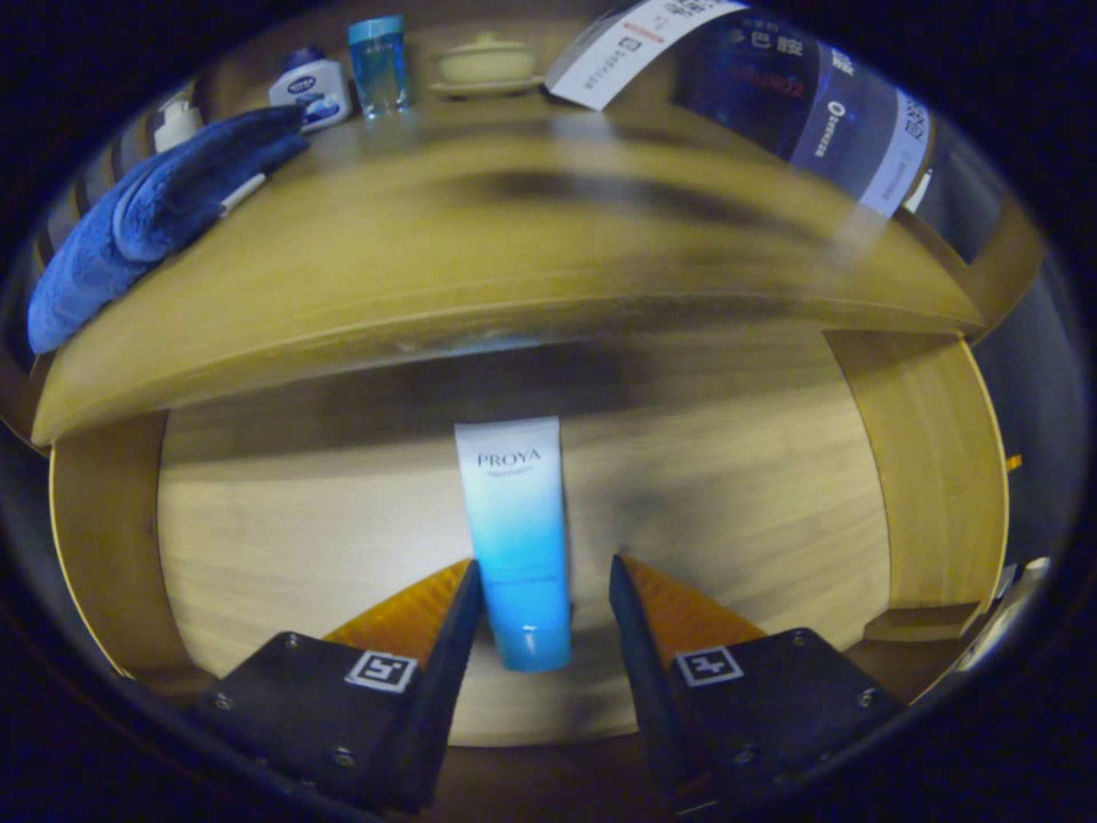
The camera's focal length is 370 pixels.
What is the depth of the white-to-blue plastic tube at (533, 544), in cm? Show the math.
Physical size: about 3.9 cm
Edge pixels: (473, 550), (567, 542)
Size in the image = sqrt((567 - 473)^2 + (550 - 542)^2) = 94 px
Distance = focal length * physical size / size in the image = 370 * 3.9 / 94 = 15.4 cm
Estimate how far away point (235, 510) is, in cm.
15.8
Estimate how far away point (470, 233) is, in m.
0.073
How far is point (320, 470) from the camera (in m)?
0.170
